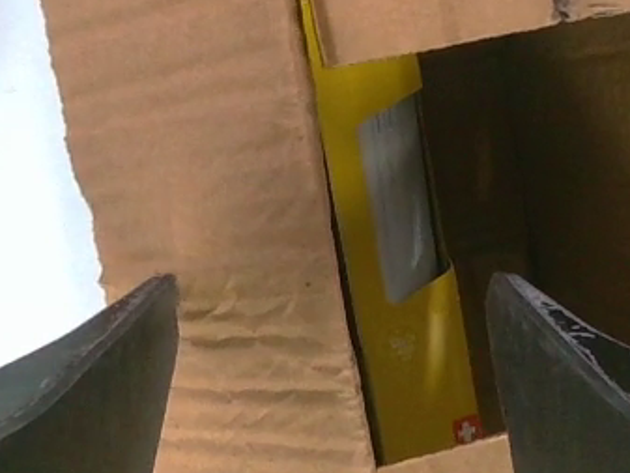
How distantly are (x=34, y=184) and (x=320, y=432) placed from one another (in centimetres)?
16.5

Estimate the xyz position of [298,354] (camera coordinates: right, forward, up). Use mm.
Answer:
(-4, 144, -23)

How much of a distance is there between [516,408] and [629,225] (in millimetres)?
119

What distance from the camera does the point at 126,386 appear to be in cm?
11.5

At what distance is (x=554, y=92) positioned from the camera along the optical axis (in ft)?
0.792

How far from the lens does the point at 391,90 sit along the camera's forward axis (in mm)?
232

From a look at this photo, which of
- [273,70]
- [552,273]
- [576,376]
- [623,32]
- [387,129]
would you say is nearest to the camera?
[576,376]

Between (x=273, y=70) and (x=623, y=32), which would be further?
(x=623, y=32)

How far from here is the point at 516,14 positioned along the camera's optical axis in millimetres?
139

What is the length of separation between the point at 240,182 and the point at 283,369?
0.125 feet

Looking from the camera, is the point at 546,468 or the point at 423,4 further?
the point at 423,4

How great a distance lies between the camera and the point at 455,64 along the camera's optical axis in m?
0.270

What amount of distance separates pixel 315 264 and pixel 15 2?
7.02 inches

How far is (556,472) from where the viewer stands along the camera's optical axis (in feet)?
0.345

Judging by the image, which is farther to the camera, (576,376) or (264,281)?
(264,281)

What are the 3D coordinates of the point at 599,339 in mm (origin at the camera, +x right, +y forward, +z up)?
(41, 105, -15)

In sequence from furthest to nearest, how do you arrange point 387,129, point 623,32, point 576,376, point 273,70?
point 387,129 → point 623,32 → point 273,70 → point 576,376

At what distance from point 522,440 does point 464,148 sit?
0.167 metres

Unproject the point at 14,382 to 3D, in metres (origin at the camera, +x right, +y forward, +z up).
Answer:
(-0.038, 0.093, -0.018)

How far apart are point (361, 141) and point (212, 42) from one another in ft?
0.337

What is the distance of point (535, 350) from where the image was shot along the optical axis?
114 millimetres

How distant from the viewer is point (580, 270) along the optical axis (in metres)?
0.255

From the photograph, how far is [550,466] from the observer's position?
108mm
